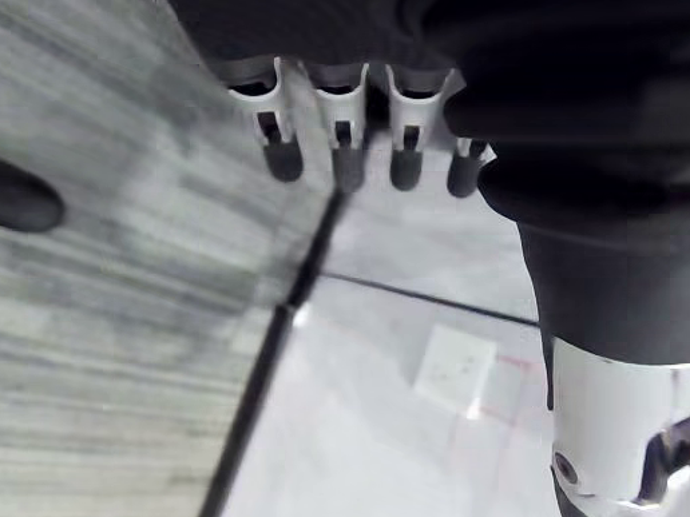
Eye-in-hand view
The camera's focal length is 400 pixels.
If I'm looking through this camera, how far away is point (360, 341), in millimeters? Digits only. 574
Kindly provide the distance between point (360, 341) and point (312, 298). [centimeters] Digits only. 15.3
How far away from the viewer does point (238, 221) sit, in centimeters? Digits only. 66.7
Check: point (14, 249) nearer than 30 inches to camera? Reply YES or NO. YES
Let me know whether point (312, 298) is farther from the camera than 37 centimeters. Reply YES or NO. YES
